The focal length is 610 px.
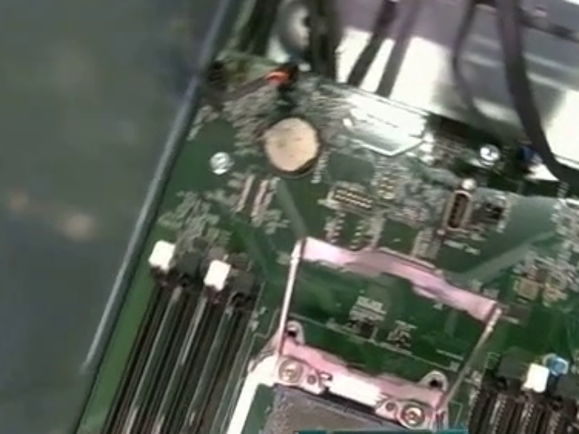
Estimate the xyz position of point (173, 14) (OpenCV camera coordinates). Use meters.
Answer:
(-0.036, -0.064, 0.202)

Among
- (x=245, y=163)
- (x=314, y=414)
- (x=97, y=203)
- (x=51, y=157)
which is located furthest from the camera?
(x=245, y=163)

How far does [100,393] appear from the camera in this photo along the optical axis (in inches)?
8.88

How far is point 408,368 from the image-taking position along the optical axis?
217 mm

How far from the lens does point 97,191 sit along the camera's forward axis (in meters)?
0.19

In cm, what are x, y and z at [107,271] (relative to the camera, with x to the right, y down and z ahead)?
(-6.3, 1.9, 21.7)

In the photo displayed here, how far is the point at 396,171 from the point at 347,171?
0.02m

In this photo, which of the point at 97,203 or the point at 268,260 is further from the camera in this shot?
the point at 268,260

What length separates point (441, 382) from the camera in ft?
0.70

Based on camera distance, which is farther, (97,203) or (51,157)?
(97,203)

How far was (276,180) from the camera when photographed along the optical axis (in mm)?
233

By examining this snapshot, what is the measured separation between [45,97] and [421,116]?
0.14m

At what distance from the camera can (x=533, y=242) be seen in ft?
0.72

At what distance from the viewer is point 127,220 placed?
0.22 metres

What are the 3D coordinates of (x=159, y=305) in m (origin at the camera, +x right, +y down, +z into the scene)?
(-0.047, 0.032, 0.226)

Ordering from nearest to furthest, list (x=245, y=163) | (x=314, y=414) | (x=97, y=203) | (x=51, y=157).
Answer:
(x=51, y=157) → (x=97, y=203) → (x=314, y=414) → (x=245, y=163)

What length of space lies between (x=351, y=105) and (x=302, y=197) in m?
0.04

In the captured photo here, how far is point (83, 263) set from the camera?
0.651 ft

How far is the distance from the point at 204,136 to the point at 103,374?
9.6 cm

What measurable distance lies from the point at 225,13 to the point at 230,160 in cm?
5.7

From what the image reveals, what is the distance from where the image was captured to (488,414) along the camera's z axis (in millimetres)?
208

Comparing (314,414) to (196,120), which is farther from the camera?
(196,120)

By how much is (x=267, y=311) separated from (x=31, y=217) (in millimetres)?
93
